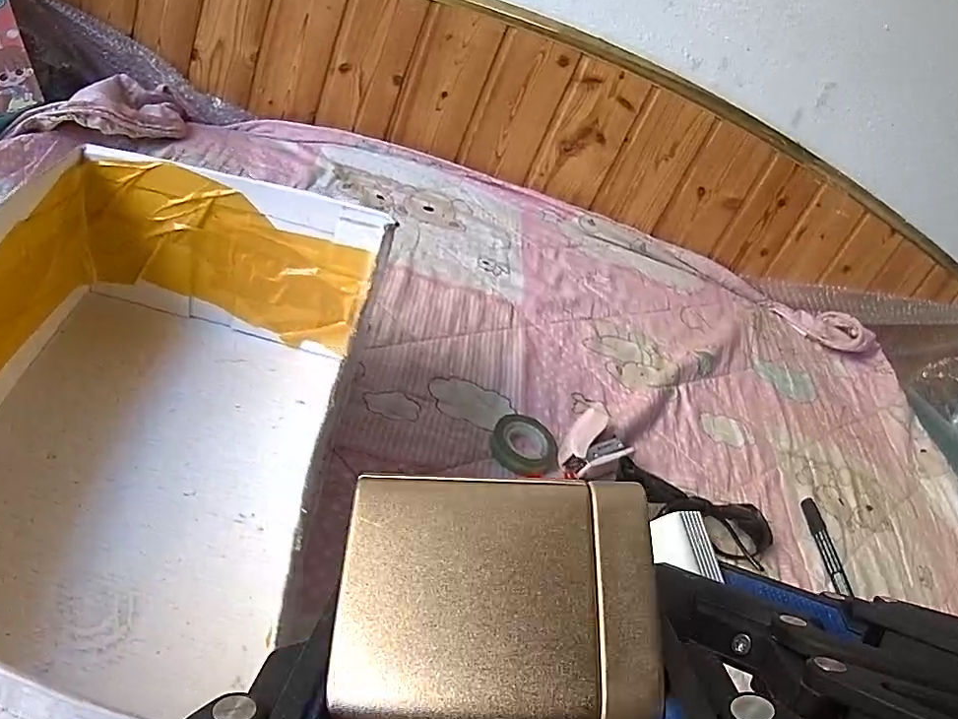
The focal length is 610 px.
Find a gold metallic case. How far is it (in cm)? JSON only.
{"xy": [492, 616], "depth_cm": 9.0}
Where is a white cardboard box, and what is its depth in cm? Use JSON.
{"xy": [30, 448], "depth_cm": 28.2}
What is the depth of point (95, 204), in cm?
32.4
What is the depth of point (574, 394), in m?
0.500
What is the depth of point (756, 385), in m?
0.634
